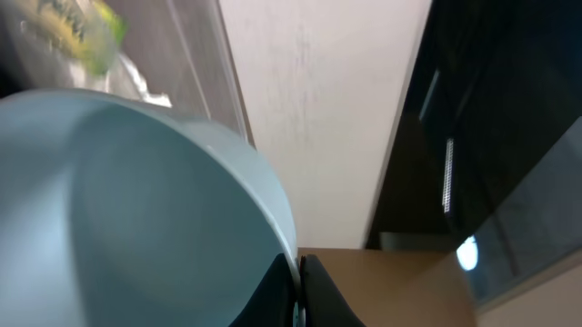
depth at point [377, 43]:
54.4cm.
measured depth of point [407, 253]:
128.8cm.
point [496, 221] camera distance:
111.7cm.
spatial distance point [458, 220] to point [183, 151]:
137.6cm.
